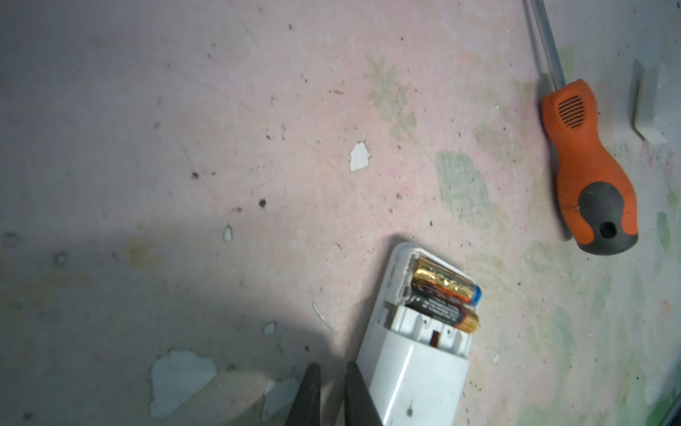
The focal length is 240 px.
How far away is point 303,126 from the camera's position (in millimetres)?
96

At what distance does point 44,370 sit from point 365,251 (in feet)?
0.35

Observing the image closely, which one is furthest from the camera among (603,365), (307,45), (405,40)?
(603,365)

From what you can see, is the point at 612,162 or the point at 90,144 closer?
the point at 90,144

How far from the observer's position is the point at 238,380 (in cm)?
8.1

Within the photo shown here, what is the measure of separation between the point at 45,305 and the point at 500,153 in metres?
0.20

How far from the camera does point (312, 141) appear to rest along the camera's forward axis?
3.85 inches

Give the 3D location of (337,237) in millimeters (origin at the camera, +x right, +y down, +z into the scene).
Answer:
(-2, 10, 101)

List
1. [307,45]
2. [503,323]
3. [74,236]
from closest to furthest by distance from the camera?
[74,236]
[307,45]
[503,323]

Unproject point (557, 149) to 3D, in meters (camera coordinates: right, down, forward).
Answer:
(0.138, -0.037, 0.165)

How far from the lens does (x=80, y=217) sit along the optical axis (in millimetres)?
66

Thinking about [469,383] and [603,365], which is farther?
[603,365]

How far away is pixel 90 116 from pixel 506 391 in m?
0.23

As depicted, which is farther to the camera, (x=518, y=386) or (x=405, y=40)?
(x=518, y=386)

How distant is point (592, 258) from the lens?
196mm

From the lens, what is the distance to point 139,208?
0.07m

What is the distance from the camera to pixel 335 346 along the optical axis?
0.10 m

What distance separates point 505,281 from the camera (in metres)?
0.15

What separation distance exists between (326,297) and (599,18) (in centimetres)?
27.8

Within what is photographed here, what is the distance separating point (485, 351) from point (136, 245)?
17.5 centimetres

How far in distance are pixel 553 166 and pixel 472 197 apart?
83mm

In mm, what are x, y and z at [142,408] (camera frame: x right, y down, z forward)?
(-62, 57, 69)

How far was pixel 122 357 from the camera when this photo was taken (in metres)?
0.07
